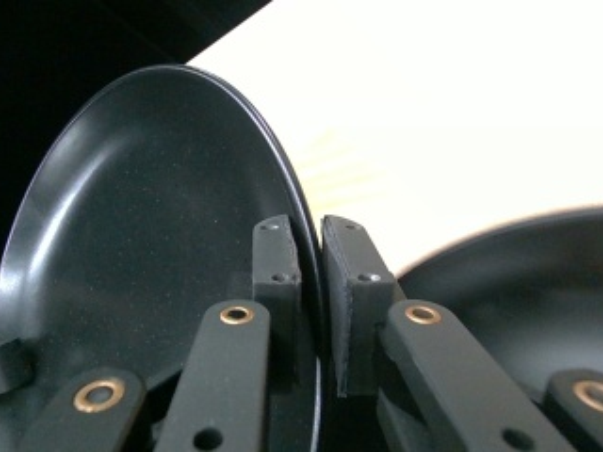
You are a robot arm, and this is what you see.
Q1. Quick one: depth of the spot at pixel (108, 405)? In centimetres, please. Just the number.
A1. 5.0

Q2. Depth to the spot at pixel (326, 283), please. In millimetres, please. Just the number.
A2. 94

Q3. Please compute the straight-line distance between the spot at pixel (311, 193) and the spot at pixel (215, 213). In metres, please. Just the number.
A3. 0.134

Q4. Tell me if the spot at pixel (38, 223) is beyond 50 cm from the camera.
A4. Nope.

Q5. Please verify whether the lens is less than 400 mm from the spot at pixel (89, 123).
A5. Yep.

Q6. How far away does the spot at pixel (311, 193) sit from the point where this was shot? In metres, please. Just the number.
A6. 0.282

